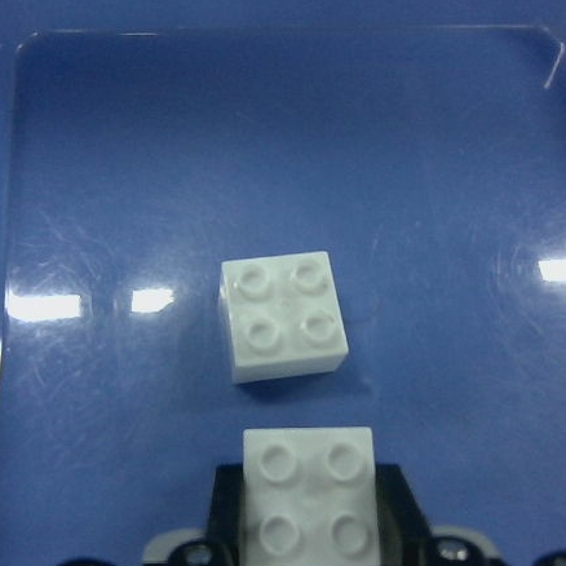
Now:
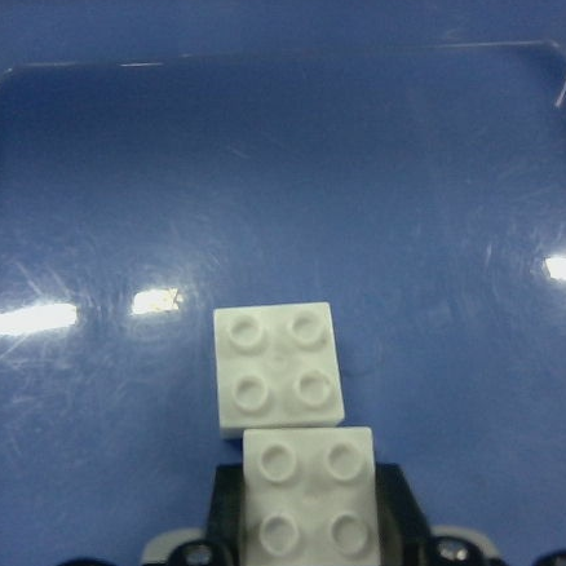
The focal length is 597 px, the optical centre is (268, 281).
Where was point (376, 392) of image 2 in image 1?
[371, 339]
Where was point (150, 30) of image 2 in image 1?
[167, 1]
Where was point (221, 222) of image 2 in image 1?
[231, 182]
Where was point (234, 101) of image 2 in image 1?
[244, 71]
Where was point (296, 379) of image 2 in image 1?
[303, 319]
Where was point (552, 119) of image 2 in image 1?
[540, 98]
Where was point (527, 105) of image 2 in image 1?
[518, 84]
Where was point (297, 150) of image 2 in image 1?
[303, 118]
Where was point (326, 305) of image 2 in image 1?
[325, 255]
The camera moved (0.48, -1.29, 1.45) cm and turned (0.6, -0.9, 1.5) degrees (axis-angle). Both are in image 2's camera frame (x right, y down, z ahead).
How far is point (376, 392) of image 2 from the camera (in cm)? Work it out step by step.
Same point in image 1: (371, 339)
Lens distortion: small
With the camera's turn undone = (371, 339) rotated by (-0.6, 0.9, -1.5) degrees = (382, 343)
Disparity in y = 343 - 392 = -49 px
Pixels from centre = 343 - 281 = 62 px
Depth = (focal length × move down - pixels from centre × move ahead) / disparity = (597 × (-1.29) - 62 × 1.45) / (-49) = (-770.13 - 89.9) / (-49) = -860.03 / (-49) = 17.6 cm
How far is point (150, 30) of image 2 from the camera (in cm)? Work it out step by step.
Same point in image 1: (167, 1)
Lens distortion: small
With the camera's turn undone = (167, 1) rotated by (-0.6, 0.9, -1.5) degrees = (170, 12)
Disparity in x = 170 - 150 = 20 px
Pixels from centre = 170 - 268 = -98 px
Depth = (focal length × move right - pixels from centre × move ahead) / disparity = (597 × 0.48 - (-98) × 1.45) / 20 = (286.56 - (-142.1)) / 20 = 428.66 / 20 = 21.4 cm
